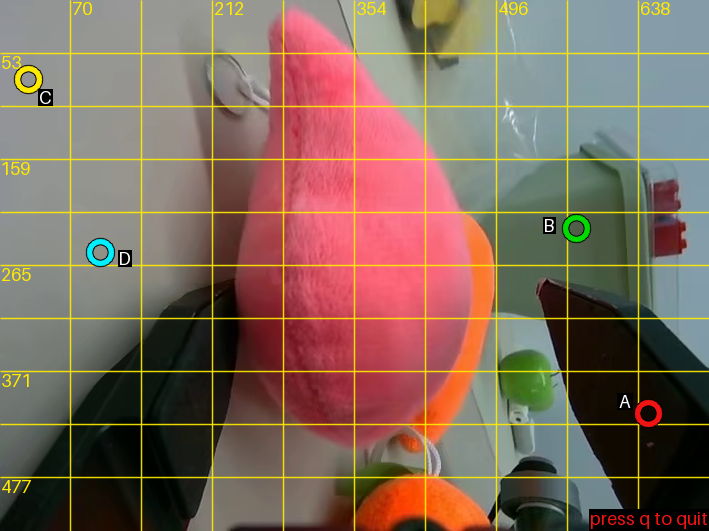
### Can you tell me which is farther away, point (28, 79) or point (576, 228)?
point (576, 228)

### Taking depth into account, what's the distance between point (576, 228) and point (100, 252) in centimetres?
35.2 cm

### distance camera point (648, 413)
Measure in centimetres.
6.6 cm

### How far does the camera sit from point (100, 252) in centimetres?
7.7 cm

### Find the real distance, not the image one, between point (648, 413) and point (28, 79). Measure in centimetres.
11.2 cm

